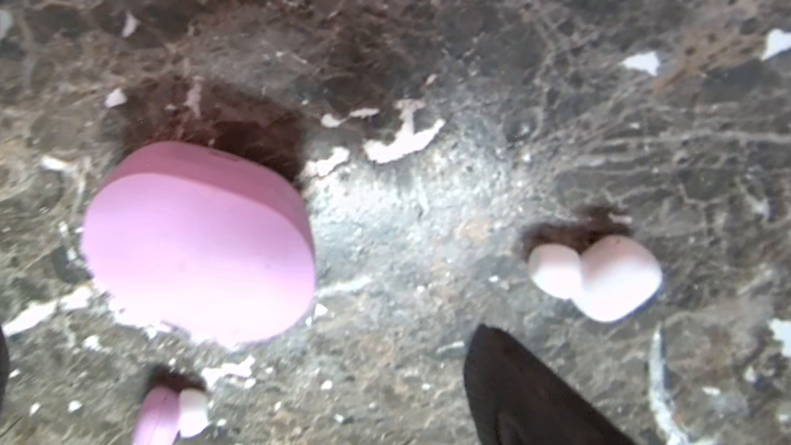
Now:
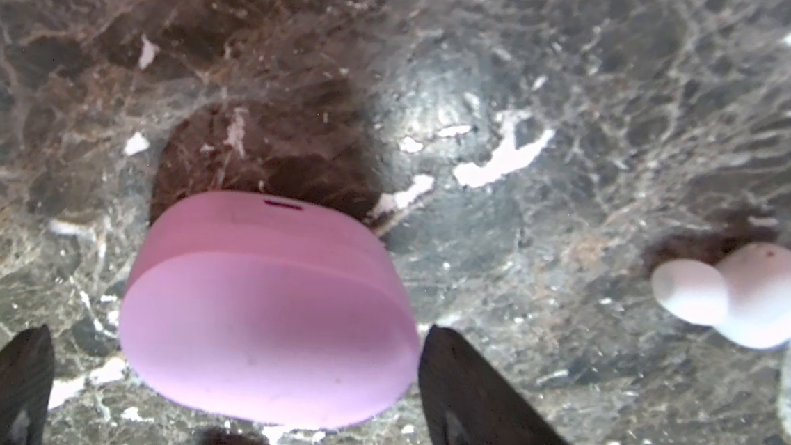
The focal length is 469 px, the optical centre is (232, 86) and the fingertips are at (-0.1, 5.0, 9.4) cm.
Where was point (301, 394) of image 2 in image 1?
[218, 300]
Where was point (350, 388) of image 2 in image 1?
[266, 302]
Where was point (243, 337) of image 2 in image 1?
[180, 244]
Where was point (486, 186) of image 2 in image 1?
[390, 163]
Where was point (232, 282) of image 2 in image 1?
[174, 199]
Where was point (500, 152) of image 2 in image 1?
[401, 135]
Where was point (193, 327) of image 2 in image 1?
[139, 231]
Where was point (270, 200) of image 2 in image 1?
[215, 152]
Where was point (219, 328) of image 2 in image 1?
[161, 234]
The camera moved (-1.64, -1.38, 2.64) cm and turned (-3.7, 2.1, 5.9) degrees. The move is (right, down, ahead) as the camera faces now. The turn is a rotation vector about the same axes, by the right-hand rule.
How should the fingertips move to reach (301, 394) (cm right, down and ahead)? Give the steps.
Match in image 1: (218, 300)
Lens distortion: small
Corrected for the turn = (218, 300) rotated by (3.7, -2.1, -5.9) degrees = (221, 266)
Disparity in y = 266 - 394 = -128 px
Pixels from centre = 266 - 86 = 180 px
Depth = (focal length × move down - pixels from centre × move ahead) / disparity = (469 × (-1.38) - 180 × 2.64) / (-128) = (-647.22 - 475.2) / (-128) = -1122.42 / (-128) = 8.8 cm
Right of the camera ≈ 1.3 cm
Down from the camera ≈ 5.4 cm
Offset = (right, down, depth) - fingertips = (1.3, 5.4, 8.8) - (-0.1, 5.0, 9.4) = (1.4, 0.4, -0.6) cm
Between the fingers? yes
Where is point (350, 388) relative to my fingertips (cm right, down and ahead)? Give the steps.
Match in image 1: (266, 302)
Lens distortion: small
Corrected for the turn = (266, 302) rotated by (3.7, -2.1, -5.9) degrees = (268, 262)
Disparity in y = 262 - 388 = -126 px
Pixels from centre = 262 - 86 = 176 px
Depth = (focal length × move down - pixels from centre × move ahead) / disparity = (469 × (-1.38) - 176 × 2.64) / (-126) = (-647.22 - 464.64) / (-126) = -1111.86 / (-126) = 8.8 cm
Right of the camera ≈ 2.2 cm
Down from the camera ≈ 5.3 cm
Offset = (right, down, depth) - fingertips = (2.2, 5.3, 8.8) - (-0.1, 5.0, 9.4) = (2.3, 0.3, -0.6) cm
Between the fingers? maybe
